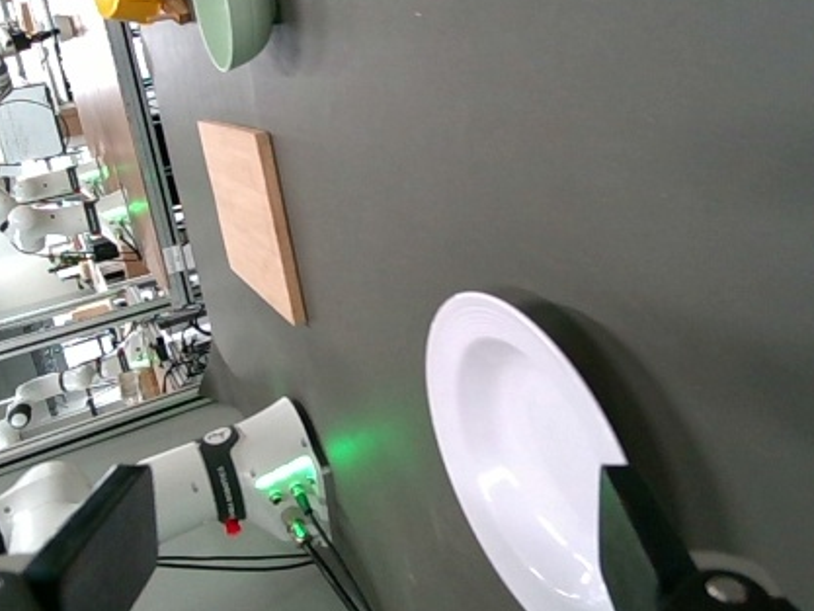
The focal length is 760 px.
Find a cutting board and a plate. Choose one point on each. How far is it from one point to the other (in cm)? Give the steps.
Cutting board: at (239, 153), depth: about 95.6 cm
Plate: at (526, 436), depth: about 49.0 cm
Gap in the image plane: about 37.1 cm
Depth gap = 95.6 - 49.0 = 46.6 cm
Distance = sqrt(gap in the image plane^2 + depth gap^2) = sqrt(37.1^2 + 46.6^2) = 59.6 cm
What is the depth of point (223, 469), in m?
1.008
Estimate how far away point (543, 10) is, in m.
0.377
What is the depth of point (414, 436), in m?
0.696
